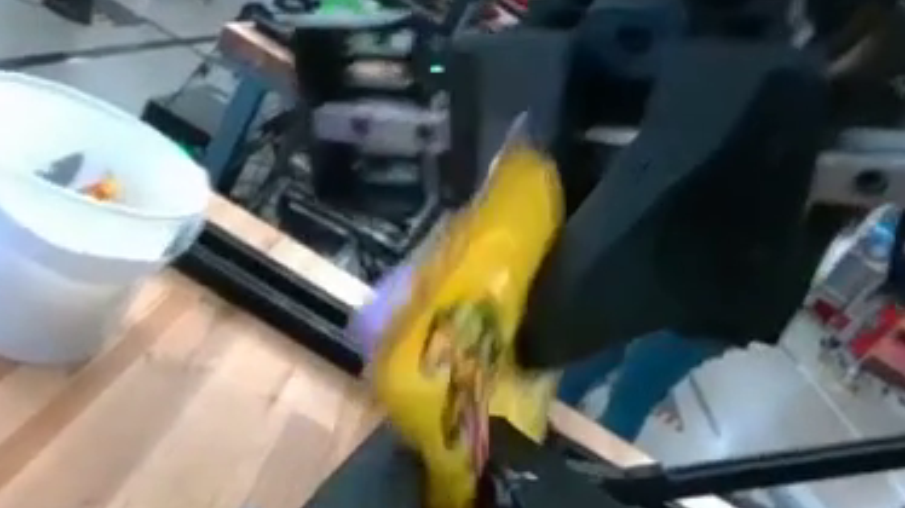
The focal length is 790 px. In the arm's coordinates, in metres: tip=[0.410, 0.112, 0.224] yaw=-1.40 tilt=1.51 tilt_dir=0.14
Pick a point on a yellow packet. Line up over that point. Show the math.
Yellow packet: pixel (463, 351)
Going straight down, the gripper lands at: (450, 458)
Gap right in the image ≈ -0.009 m
Gap up in the image ≈ -0.008 m, ignoring height (the point only appears above the landing spot because of the viewpoint)
Image right, in the arm's axes = (cos(yaw), sin(yaw)) = (cos(-1.40), sin(-1.40)) = (0.170, -0.985)
Image up, in the arm's axes = (-sin(yaw), cos(yaw)) = (0.985, 0.170)
Move = gap right * image right + gap up * image up = -0.009 * (0.170, -0.985) + (-0.008) * (0.985, 0.170) = (-0.009, 0.008) m
Goal = tip + move = (0.410, 0.112) + (-0.009, 0.008) = (0.401, 0.120) m
Length of the move = sqrt((-0.009)^2 + 0.008^2) = 0.012 m
Lined up to begin with (within 0.02 m)? 0.012 < 0.02, so yes
